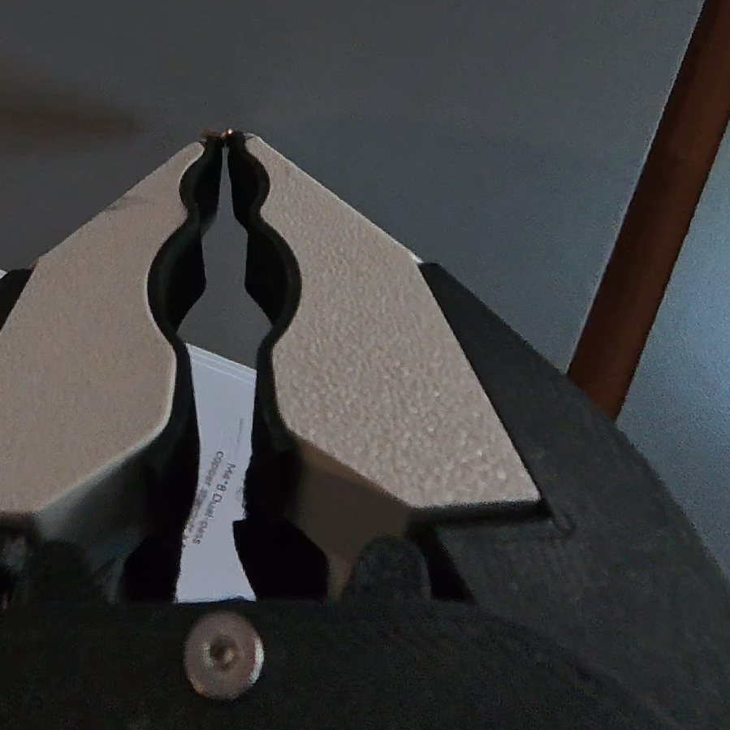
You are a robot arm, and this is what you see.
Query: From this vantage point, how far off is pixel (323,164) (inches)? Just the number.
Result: 6
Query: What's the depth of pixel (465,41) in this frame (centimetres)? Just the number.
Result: 16
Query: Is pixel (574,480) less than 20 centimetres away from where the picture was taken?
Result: Yes.
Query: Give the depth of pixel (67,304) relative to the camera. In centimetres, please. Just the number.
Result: 8
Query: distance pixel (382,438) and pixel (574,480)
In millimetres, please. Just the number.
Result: 19
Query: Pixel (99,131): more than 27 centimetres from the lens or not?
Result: No.
